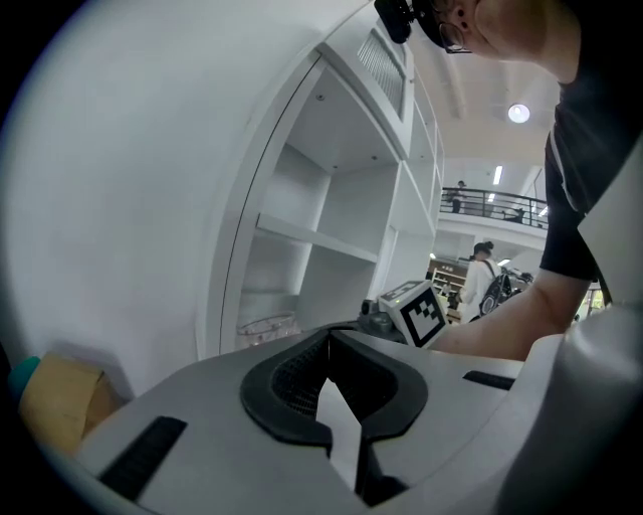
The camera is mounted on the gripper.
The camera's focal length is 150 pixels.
Depth-wise, of pixel (330, 174) and the cup at (267, 328), the nearer is the cup at (267, 328).
Along the camera's viewing axis, pixel (443, 263) is 481.5 cm out.
The distance between the lens and pixel (225, 248) is 11.9 cm.
The real-world distance between the cup at (267, 328) and pixel (399, 165) is approximately 51.3 cm.
Seen from the camera, pixel (190, 229) lies at a depth of 25.2 cm.
